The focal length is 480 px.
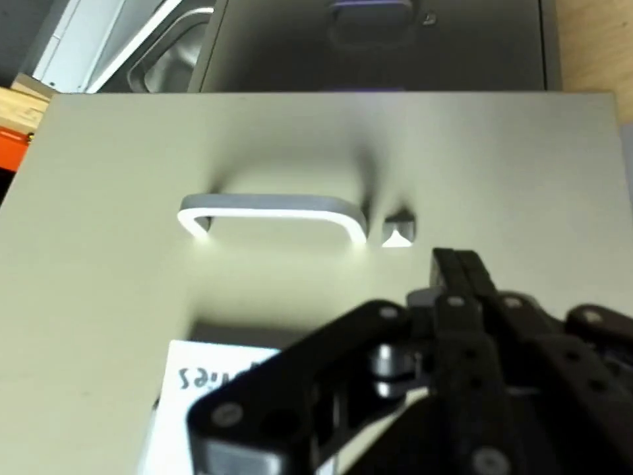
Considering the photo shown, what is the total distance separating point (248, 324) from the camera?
27.4 cm

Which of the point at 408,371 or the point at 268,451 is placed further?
the point at 408,371

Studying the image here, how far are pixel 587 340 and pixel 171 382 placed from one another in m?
0.211

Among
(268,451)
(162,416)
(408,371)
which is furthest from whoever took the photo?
(162,416)

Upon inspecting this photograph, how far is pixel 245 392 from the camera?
0.093 metres

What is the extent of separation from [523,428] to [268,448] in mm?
46

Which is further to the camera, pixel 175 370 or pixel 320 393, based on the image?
pixel 175 370

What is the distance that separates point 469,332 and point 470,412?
0.029m

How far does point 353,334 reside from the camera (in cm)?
11.0

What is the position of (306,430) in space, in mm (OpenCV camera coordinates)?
(-2, 35, 88)

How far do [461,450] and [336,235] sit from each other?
22.2 cm

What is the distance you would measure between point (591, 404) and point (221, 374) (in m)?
0.202

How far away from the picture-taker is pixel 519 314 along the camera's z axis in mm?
118

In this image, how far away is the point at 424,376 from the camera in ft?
0.405

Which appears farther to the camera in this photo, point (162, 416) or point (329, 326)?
point (162, 416)

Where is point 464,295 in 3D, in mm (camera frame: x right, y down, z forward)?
(40, 16, 129)

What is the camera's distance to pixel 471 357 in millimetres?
94

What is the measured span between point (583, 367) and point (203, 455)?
0.233ft

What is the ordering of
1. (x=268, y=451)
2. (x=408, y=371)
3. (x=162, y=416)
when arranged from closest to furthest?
1. (x=268, y=451)
2. (x=408, y=371)
3. (x=162, y=416)

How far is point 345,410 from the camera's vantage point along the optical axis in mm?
111

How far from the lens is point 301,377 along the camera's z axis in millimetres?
97

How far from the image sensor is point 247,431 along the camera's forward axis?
0.277 ft

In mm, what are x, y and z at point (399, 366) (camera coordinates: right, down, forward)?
(21, 33, 121)
